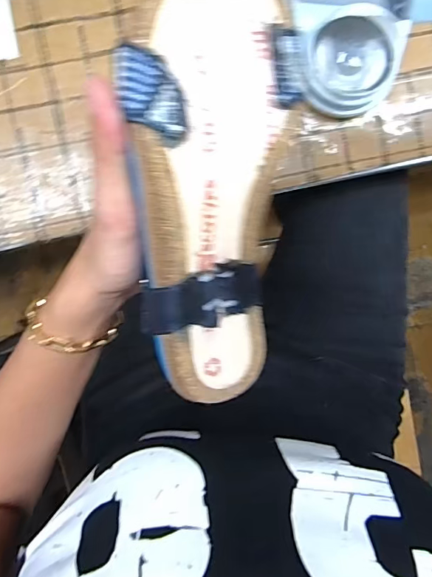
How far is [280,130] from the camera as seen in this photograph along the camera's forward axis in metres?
0.185

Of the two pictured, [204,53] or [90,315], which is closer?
[204,53]

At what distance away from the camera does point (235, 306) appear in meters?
0.226

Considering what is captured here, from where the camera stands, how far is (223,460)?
0.242 metres

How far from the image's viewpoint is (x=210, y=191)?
18.4cm

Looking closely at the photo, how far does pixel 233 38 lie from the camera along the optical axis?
0.556 feet

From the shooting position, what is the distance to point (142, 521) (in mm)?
213

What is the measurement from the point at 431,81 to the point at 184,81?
26.5 cm

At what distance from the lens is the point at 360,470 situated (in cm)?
24.6

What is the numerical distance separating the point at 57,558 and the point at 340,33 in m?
0.364

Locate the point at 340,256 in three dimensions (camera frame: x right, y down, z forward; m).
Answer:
(0.139, -0.039, 0.467)

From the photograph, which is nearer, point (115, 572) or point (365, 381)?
point (115, 572)

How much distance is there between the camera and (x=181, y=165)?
0.172m

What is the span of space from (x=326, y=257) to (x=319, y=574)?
328 mm

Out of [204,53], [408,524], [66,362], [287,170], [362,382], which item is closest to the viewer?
[204,53]

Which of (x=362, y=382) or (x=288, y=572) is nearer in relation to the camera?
(x=288, y=572)

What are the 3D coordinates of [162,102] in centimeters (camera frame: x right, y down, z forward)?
(-2.1, -7.5, 15.8)

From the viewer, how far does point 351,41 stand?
0.298 meters

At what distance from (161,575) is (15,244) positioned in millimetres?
249

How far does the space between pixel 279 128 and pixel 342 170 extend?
0.170 meters

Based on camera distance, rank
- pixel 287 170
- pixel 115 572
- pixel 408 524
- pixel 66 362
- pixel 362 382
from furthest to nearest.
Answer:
pixel 362 382 → pixel 287 170 → pixel 66 362 → pixel 408 524 → pixel 115 572

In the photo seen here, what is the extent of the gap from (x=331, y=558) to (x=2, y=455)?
0.692 feet

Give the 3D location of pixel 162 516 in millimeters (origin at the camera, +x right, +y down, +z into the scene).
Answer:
(-24, 101, 215)
